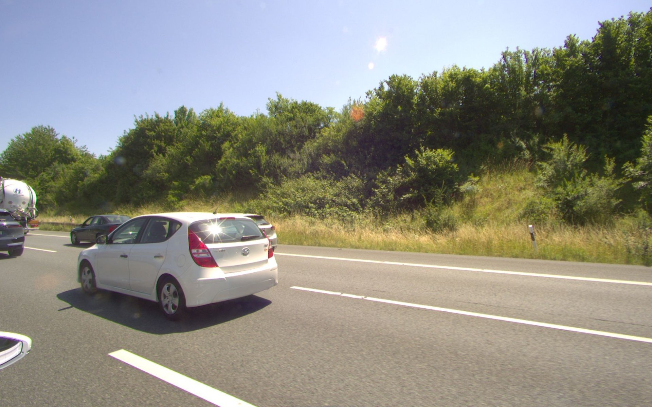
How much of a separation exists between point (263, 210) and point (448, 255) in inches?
588

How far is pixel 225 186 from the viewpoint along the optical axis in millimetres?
30738

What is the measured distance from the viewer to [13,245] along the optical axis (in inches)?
435

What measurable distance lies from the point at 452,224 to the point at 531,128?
10.6m

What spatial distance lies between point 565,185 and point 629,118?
6.13 m

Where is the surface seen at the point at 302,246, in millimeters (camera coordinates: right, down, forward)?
(-1044, 1563, 14716)

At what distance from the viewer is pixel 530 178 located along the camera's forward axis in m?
17.6

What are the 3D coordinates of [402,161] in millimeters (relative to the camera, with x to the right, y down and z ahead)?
(5414, -3285, 23672)

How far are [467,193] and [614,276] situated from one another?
1147 centimetres

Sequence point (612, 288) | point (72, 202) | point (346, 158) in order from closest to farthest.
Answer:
point (612, 288) → point (346, 158) → point (72, 202)

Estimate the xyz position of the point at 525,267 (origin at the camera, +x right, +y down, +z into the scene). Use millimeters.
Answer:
(5282, 1482, 8847)

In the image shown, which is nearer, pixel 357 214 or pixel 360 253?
pixel 360 253

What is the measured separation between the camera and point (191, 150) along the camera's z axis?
122 feet

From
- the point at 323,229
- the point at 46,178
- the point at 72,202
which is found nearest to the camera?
the point at 323,229

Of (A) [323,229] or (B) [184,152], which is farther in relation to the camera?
(B) [184,152]

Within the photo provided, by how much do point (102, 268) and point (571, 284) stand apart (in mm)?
8954

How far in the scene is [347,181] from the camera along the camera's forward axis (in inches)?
854

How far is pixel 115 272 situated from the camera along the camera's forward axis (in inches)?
216

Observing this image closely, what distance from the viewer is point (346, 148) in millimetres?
24893

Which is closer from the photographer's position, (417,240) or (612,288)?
(612,288)

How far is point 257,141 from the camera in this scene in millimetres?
30461

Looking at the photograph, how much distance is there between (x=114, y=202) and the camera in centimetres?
3694

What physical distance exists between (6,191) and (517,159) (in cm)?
3249
